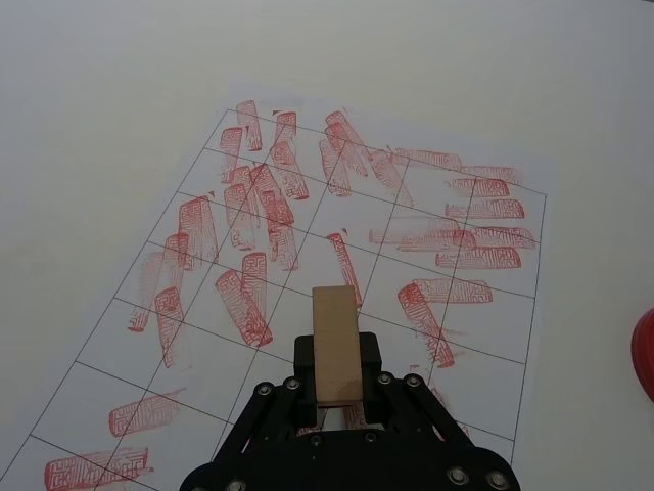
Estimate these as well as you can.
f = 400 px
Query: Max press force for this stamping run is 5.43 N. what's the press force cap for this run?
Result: 5.43 N
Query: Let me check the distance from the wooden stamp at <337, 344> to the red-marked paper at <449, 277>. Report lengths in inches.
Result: Just about 2.9 inches.
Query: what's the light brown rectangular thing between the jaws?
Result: It's a small block that looks like wood, held by the gripper.
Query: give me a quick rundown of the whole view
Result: A black gripper is holding a tan block over a sheet of paper with a drawn grid. The sheet is covered in red stamped-looking marks at various angles. Part of a red object shows at the right edge.
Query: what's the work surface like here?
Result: It's a plain, smooth, whitish surface.
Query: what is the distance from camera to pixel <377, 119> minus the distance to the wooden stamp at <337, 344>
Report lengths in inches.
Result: Pixel <377, 119> is farther by 3.2 inches.
